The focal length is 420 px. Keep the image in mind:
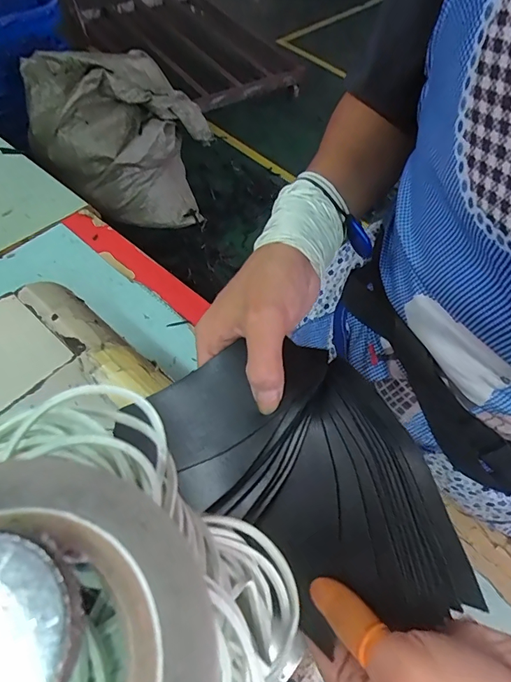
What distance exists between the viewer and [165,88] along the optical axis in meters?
1.661

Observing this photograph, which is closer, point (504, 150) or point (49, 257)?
point (504, 150)

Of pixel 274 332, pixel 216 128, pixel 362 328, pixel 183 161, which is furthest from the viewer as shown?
pixel 216 128

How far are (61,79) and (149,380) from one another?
62.12 inches

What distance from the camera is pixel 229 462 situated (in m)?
0.259

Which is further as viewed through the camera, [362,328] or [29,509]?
[362,328]

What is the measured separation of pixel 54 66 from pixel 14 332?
1584 mm

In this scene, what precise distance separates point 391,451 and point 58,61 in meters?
1.838

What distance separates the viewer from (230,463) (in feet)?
0.851

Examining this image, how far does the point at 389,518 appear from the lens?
23.0 centimetres

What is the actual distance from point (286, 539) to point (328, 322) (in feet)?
0.683

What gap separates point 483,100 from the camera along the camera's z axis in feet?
0.601

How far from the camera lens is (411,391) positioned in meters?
0.333

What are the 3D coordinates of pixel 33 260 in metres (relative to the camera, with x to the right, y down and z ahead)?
(-0.296, -0.107, 0.563)

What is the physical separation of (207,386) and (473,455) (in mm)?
209

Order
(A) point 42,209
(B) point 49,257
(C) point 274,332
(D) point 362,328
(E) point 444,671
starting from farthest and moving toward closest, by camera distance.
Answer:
(A) point 42,209
(B) point 49,257
(D) point 362,328
(C) point 274,332
(E) point 444,671

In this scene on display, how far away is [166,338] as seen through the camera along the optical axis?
20.17 inches

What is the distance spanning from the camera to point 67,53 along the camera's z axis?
157.4cm

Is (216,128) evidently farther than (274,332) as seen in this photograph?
Yes

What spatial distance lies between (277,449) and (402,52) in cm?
26.3

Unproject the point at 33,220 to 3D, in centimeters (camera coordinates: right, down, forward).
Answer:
(-32.2, -17.5, 61.4)

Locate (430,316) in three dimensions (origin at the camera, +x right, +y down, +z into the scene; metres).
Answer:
(0.121, -0.016, 0.293)

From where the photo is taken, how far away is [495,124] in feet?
0.588
